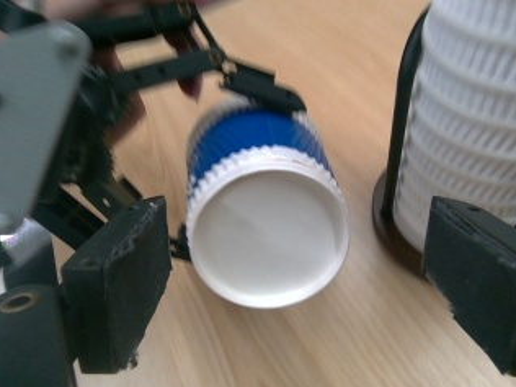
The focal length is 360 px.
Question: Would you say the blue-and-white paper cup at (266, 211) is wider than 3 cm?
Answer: Yes

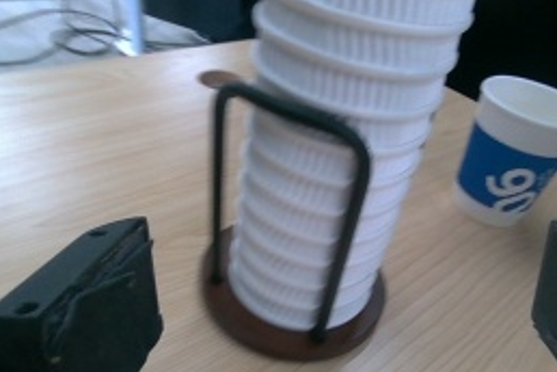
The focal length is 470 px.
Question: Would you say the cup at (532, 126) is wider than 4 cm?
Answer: Yes

